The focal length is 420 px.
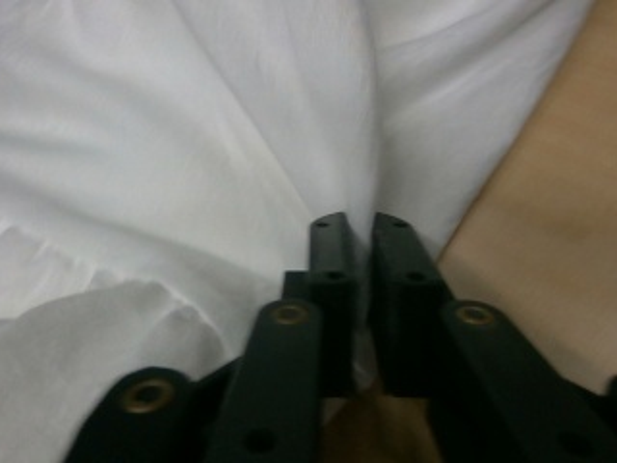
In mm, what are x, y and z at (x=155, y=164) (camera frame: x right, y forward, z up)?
(-61, 168, 27)

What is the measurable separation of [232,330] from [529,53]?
126mm

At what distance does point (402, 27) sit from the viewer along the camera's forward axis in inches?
5.69

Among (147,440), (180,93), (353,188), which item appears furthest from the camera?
(180,93)

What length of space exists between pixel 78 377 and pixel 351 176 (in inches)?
4.22

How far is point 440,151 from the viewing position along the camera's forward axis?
0.14 metres

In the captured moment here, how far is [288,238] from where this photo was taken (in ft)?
0.45

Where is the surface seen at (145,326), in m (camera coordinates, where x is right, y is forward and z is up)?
(-0.053, 0.137, -0.031)

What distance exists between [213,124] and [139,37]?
56mm

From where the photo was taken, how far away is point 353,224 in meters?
0.11

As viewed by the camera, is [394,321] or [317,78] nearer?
[394,321]

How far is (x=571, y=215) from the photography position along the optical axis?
4.59 inches

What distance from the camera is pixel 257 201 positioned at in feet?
0.49

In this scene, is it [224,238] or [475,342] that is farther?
[224,238]

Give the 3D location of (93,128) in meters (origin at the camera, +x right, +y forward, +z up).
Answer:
(-0.091, 0.179, 0.044)

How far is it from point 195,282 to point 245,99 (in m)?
0.07

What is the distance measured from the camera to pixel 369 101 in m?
0.13

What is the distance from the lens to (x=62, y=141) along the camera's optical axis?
0.18 metres

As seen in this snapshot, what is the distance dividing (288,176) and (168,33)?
8.8cm

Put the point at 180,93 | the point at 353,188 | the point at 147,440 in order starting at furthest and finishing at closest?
the point at 180,93 → the point at 353,188 → the point at 147,440

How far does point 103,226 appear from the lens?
0.17m

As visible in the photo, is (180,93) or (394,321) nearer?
(394,321)
